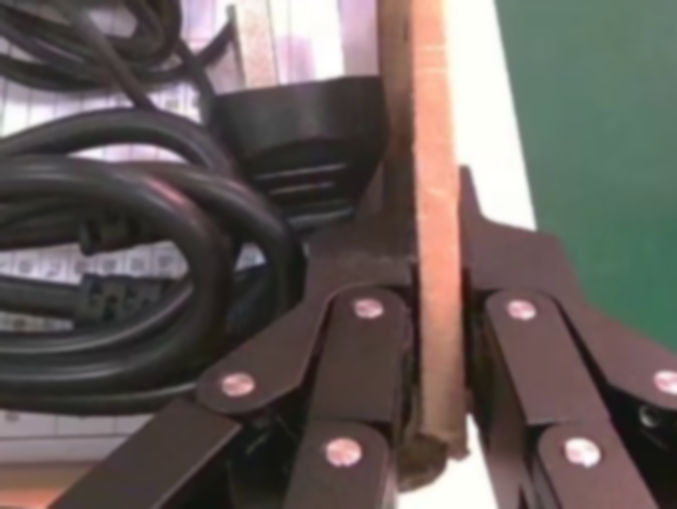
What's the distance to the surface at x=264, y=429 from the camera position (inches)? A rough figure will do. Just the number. 4
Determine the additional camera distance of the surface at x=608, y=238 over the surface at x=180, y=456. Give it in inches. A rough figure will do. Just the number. 31
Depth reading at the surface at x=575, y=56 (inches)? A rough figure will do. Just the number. 37
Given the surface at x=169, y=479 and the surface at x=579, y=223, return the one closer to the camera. surface at x=169, y=479
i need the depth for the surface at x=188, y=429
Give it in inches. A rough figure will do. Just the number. 4
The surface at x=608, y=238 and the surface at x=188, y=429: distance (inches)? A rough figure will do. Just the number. 33
